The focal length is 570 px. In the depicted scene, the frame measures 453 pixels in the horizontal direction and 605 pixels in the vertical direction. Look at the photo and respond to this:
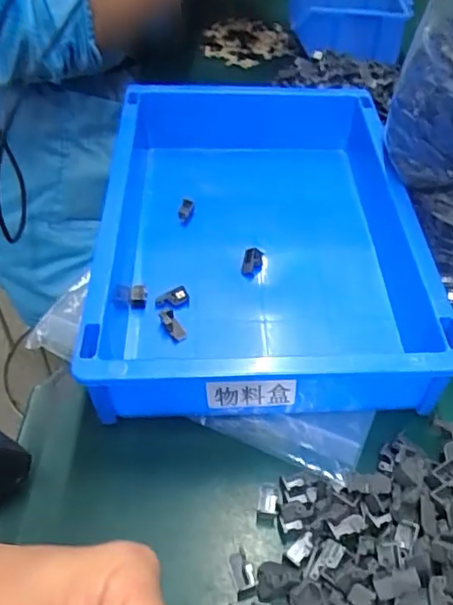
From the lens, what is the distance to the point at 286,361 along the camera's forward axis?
290 mm

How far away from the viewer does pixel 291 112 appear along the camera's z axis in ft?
1.674

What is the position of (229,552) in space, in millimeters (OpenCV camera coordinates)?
(1, 130, 293)

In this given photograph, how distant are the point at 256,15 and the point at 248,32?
0.062 m

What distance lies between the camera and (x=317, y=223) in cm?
45.3

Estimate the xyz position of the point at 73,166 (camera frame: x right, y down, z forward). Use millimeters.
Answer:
(-181, -161, 699)

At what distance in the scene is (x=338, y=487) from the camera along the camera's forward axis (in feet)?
1.004

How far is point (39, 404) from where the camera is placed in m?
0.352

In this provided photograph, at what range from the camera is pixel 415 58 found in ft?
1.139

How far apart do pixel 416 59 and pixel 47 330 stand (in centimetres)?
29.4

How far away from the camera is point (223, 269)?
1.360 feet

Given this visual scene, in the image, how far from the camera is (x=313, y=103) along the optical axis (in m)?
0.497

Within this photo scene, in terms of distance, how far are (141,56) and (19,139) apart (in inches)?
6.80

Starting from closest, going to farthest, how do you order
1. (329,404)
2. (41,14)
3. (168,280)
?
(329,404) → (168,280) → (41,14)

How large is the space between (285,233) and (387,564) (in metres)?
0.259

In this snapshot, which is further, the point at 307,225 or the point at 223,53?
the point at 223,53

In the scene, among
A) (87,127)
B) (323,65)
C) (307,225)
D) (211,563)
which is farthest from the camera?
(87,127)

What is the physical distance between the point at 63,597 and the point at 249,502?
0.492 feet

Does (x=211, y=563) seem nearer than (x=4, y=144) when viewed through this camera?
Yes

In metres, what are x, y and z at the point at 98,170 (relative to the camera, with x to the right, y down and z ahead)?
(-0.151, -0.157, 0.698)

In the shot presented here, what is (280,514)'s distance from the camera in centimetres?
29.8

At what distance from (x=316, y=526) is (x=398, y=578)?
4.9 centimetres
